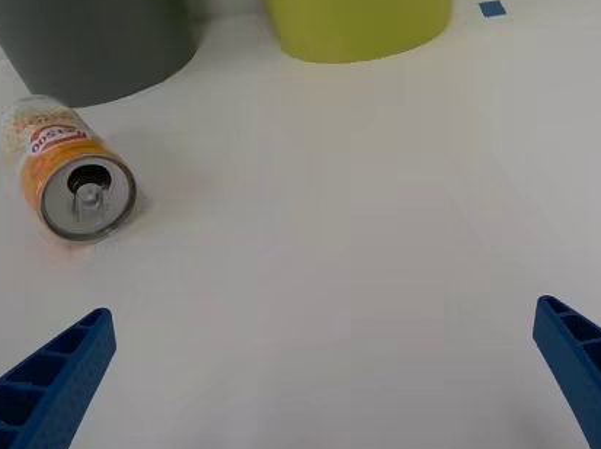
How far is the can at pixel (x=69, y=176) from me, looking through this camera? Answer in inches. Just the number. 11.8
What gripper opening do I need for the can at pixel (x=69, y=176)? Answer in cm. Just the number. 5.3
